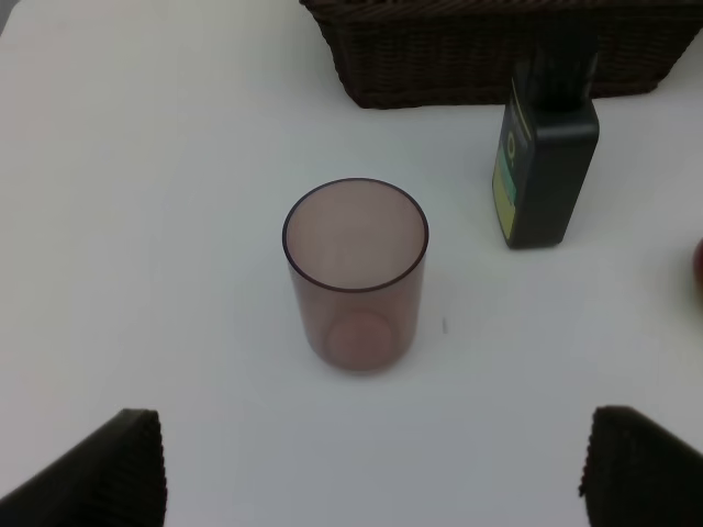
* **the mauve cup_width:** 0.06 metres
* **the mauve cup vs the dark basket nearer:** the mauve cup
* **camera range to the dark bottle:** 0.36 metres
